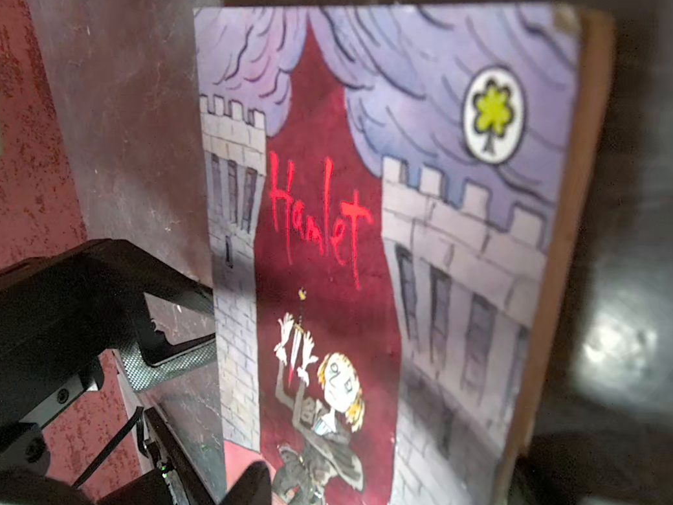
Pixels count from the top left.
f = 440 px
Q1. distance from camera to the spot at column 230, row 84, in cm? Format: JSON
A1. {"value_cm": 13.7}

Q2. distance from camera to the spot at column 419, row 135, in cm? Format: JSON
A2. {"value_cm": 8.0}

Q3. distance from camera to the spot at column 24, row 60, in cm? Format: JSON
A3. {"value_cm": 54.0}

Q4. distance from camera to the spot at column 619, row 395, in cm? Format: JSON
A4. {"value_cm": 6.9}

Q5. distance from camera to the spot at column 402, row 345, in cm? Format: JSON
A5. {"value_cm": 9.7}

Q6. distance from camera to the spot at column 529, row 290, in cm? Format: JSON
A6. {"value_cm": 6.8}

